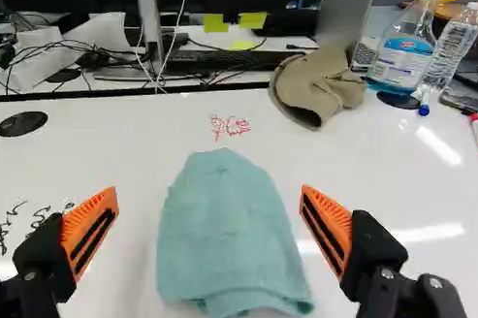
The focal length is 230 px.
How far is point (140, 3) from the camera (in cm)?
50.0
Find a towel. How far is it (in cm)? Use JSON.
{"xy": [226, 235], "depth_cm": 21.6}
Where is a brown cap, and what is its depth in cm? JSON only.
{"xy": [319, 84], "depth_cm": 51.9}
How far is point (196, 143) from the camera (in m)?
0.41
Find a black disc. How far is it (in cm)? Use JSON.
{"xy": [21, 124], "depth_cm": 44.3}
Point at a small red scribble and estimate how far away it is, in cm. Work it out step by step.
Position in the image: (230, 127)
Edge pixels: (212, 128), (246, 120)
Size in pixels = sqrt((246 - 212)^2 + (128 - 120)^2) = 35 px
True size: about 7.3 cm
Distance = focal length * true size / size in pixels = 230 * 7.3 / 35 = 48.0 cm
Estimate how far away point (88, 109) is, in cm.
49.7
